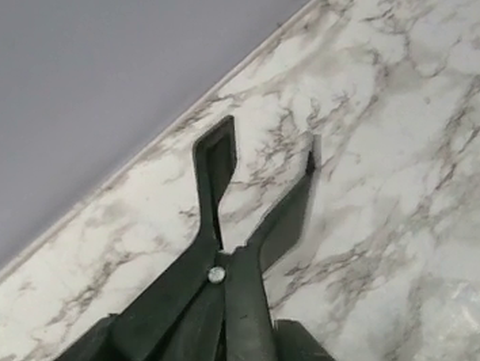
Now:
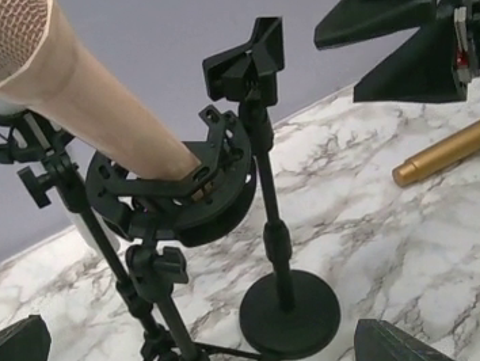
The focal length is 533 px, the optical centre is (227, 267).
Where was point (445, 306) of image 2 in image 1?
out of view
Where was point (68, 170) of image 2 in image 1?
out of view
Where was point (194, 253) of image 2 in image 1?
hidden
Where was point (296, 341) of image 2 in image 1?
out of view
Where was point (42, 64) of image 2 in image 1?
out of view
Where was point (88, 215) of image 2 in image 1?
out of view
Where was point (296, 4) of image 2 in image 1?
out of view
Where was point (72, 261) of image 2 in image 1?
out of view
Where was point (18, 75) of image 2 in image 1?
out of view
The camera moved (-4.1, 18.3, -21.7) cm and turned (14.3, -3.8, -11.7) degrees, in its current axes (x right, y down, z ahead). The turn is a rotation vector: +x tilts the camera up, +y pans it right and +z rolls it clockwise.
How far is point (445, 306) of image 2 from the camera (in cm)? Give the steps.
In image 1: out of view, so can't triangulate
Depth ≈ 56.2 cm
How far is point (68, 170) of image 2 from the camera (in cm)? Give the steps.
In image 1: out of view, so can't triangulate
Depth ≈ 34.6 cm
